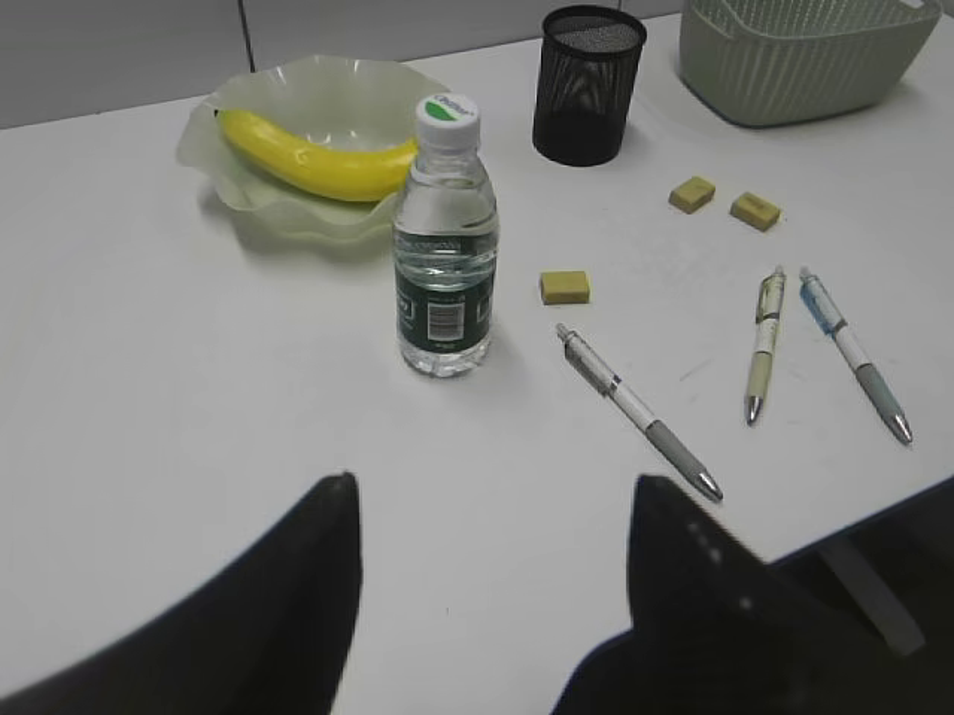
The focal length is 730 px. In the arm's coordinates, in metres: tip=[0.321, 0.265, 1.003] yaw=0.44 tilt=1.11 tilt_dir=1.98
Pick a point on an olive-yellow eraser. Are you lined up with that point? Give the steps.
Olive-yellow eraser: pixel (561, 286)
Spot straight below the gripper: below the image
Offset right in the image ≈ 0.065 m
Offset up in the image ≈ 0.303 m
Image right, in the arm's axes = (cos(yaw), sin(yaw)) = (cos(0.44), sin(0.44)) = (0.905, 0.426)
Image up, in the arm's axes = (-sin(yaw), cos(yaw)) = (-0.426, 0.905)
Move = offset right × image right + offset up × image up = 0.065 × (0.905, 0.426) + 0.303 × (-0.426, 0.905) = (-0.070, 0.302) m
Goal = tip + move = (0.321, 0.265) + (-0.070, 0.302) = (0.251, 0.567) m
Distance to move = √((-0.070)² + 0.302²) = 0.310 m
Lined up (within 0.02 m)? 0.310 ≥ 0.02, so no
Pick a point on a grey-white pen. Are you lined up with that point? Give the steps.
Grey-white pen: pixel (582, 356)
Spot straight below the gripper: below the image
Offset right in the image ≈ 0.076 m
Offset up in the image ≈ 0.245 m
Image right, in the arm's axes = (cos(yaw), sin(yaw)) = (cos(0.44), sin(0.44)) = (0.905, 0.426)
Image up, in the arm's axes = (-sin(yaw), cos(yaw)) = (-0.426, 0.905)
Move = offset right × image right + offset up × image up = 0.076 × (0.905, 0.426) + 0.245 × (-0.426, 0.905) = (-0.036, 0.254) m
Goal = tip + move = (0.321, 0.265) + (-0.036, 0.254) = (0.285, 0.519) m
Distance to move = √((-0.036)² + 0.254²) = 0.257 m
Lined up (within 0.02 m)? 0.257 ≥ 0.02, so no
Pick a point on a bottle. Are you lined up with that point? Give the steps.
Bottle: pixel (444, 215)
Spot straight below the gripper: below the image
Offset right in the image ≈ -0.014 m
Offset up in the image ≈ 0.235 m
Image right, in the arm's axes = (cos(yaw), sin(yaw)) = (cos(0.44), sin(0.44)) = (0.905, 0.426)
Image up, in the arm's axes = (-sin(yaw), cos(yaw)) = (-0.426, 0.905)
Move = offset right × image right + offset up × image up = -0.014 × (0.905, 0.426) + 0.235 × (-0.426, 0.905) = (-0.113, 0.207) m
Goal = tip + move = (0.321, 0.265) + (-0.113, 0.207) = (0.208, 0.472) m
Distance to move = √((-0.113)² + 0.207²) = 0.236 m
Lined up (within 0.02 m)? 0.236 ≥ 0.02, so no
